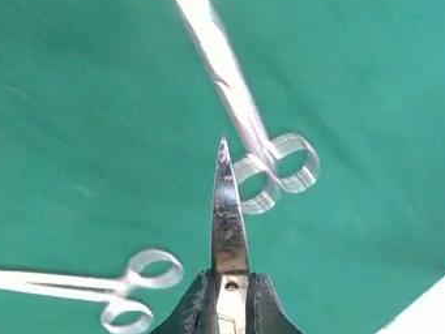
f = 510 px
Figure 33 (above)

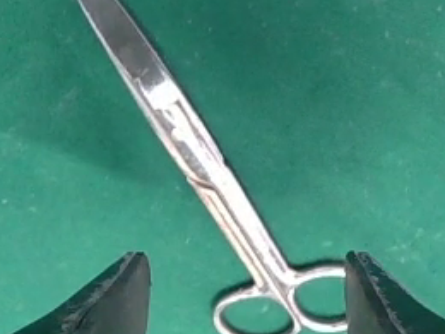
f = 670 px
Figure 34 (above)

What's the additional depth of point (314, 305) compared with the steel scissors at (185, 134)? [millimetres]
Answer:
45
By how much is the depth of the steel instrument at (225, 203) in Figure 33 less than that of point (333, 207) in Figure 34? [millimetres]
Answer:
37
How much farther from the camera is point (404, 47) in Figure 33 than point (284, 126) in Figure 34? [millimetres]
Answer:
83
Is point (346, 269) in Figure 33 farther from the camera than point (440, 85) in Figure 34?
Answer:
yes
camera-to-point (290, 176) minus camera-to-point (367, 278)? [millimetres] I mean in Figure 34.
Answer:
42
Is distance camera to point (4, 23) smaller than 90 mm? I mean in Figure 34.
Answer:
no
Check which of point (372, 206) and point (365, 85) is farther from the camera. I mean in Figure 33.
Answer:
point (372, 206)
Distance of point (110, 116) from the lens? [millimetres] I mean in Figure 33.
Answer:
207
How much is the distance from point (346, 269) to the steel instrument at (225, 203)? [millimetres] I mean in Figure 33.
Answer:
215
